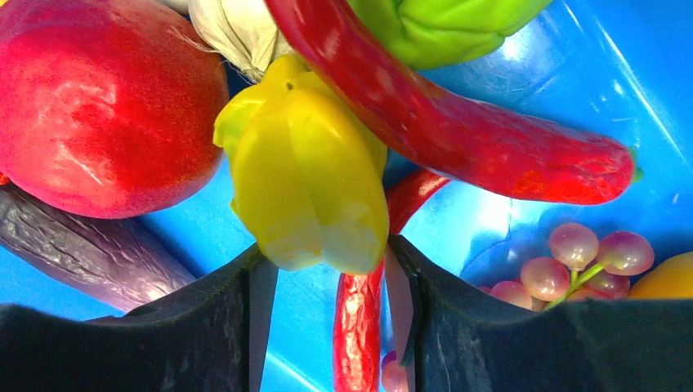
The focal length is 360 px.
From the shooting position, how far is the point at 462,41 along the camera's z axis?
0.084 meters

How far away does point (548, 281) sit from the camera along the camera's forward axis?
0.481 feet

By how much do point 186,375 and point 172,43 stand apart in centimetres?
8.9

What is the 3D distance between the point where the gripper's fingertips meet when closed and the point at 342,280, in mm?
23

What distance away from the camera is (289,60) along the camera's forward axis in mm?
92

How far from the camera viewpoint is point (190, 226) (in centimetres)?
19.0

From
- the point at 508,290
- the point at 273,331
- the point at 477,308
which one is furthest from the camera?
the point at 273,331

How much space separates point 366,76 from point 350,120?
12 mm

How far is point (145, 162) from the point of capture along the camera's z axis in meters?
0.104

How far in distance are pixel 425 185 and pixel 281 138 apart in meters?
0.073

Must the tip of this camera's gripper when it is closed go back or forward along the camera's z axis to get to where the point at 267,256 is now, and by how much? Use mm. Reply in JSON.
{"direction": "back", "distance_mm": 41}

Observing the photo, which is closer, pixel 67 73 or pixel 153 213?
pixel 67 73

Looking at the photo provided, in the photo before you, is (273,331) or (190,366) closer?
(190,366)

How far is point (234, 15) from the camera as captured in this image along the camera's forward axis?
0.100 metres

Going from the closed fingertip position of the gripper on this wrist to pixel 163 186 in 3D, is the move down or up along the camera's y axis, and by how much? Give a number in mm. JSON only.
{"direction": "up", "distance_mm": 22}

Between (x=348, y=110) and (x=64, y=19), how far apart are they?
0.255 feet

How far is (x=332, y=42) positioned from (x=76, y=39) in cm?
6.7

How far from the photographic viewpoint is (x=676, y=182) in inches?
5.57

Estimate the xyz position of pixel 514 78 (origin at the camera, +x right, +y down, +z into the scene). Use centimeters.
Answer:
(6.2, -4.5, 13.3)

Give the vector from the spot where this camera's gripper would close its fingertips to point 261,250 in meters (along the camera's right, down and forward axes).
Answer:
(-0.020, -0.003, -0.041)

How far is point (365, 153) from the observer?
0.090m

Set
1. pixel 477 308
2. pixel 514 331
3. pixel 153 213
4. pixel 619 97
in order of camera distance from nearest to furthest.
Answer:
pixel 514 331, pixel 477 308, pixel 619 97, pixel 153 213

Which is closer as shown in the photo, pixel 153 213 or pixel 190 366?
pixel 190 366

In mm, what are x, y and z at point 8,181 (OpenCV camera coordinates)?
(-143, -7, 147)

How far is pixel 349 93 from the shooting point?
81 mm

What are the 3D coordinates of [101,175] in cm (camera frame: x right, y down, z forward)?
(-7.1, -0.6, 10.1)

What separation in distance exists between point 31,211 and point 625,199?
257 millimetres
